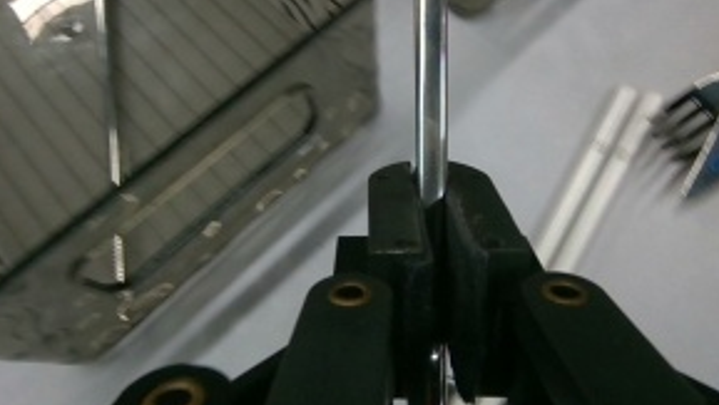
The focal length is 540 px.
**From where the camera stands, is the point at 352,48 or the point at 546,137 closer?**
The point at 352,48

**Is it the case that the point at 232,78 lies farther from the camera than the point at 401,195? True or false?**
True

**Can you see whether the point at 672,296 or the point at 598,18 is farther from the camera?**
The point at 598,18

